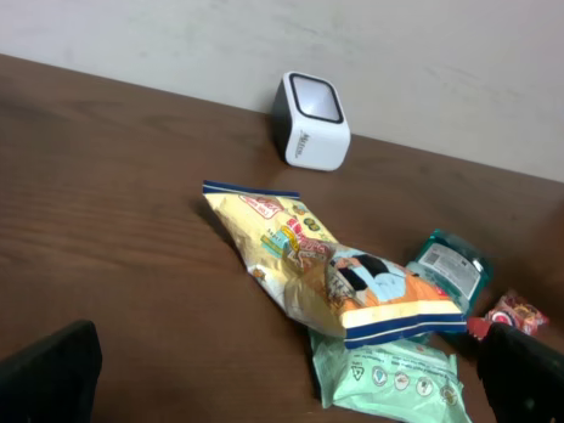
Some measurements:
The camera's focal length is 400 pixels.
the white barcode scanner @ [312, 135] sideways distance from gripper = 1.2 inches to the right.
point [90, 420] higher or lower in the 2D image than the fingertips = Lower.
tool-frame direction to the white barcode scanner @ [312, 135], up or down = Down.
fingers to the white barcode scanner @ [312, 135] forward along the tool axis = 16.1 inches.
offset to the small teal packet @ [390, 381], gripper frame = 2.7 inches to the right; 5.9 inches down; 4.5 inches forward.
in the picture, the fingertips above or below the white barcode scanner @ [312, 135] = Below.
